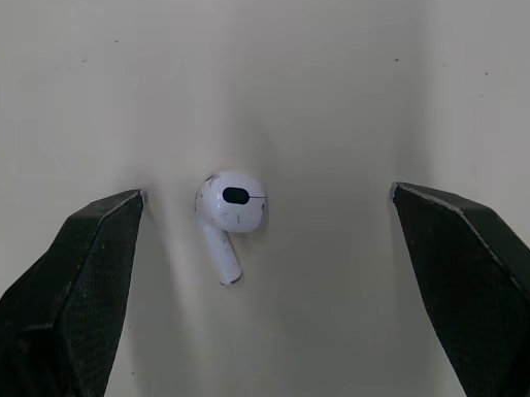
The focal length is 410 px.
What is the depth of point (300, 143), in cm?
10.3
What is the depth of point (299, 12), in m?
0.098
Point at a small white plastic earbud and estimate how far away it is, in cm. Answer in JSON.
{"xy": [230, 199], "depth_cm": 10.0}
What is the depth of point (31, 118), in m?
0.103
